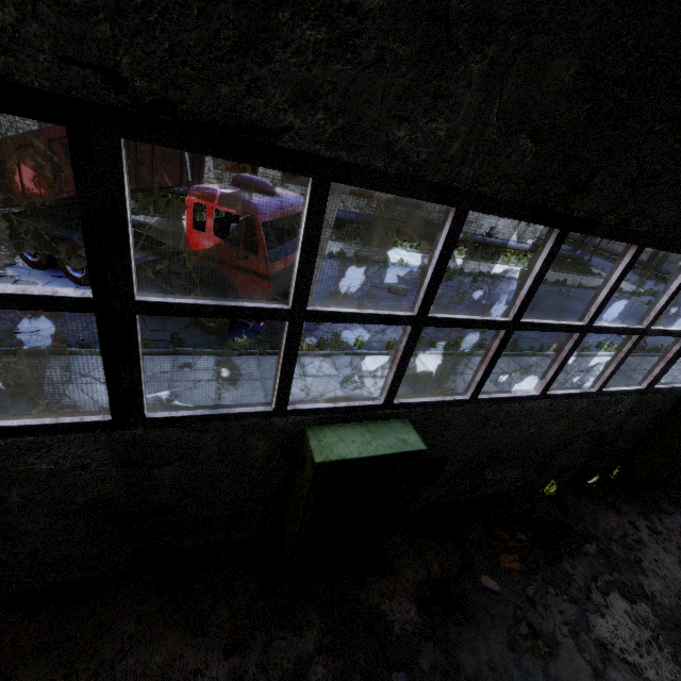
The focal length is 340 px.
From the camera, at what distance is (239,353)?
884cm

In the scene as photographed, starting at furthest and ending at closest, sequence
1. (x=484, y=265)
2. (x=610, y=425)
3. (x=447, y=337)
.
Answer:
(x=484, y=265), (x=447, y=337), (x=610, y=425)

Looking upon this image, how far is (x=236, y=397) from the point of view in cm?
757

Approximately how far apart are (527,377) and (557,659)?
8.20m

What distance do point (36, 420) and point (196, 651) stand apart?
316 centimetres

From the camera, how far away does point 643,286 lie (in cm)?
3150

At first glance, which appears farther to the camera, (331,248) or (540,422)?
(331,248)

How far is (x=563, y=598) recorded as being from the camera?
5.28 meters

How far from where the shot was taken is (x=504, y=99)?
2.50 m

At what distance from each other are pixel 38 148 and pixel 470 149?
10.3 m

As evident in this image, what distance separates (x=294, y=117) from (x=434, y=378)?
8850 millimetres

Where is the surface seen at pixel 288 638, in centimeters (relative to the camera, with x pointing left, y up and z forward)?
(63, -362, 413)

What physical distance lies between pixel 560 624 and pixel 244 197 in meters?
9.41

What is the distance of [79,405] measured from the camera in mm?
6441

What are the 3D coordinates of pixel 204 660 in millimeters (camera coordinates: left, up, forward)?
(1518, -3578, 3811)

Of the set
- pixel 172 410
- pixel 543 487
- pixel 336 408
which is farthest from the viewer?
pixel 543 487

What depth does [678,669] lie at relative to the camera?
15.7 ft

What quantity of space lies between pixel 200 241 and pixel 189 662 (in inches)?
294

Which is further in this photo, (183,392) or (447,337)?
(447,337)

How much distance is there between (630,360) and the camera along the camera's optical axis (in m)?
14.9

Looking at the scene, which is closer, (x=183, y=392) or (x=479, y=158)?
(x=479, y=158)

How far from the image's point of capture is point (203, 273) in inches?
329

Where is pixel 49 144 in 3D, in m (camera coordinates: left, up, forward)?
(6.82, 4.60, 7.98)
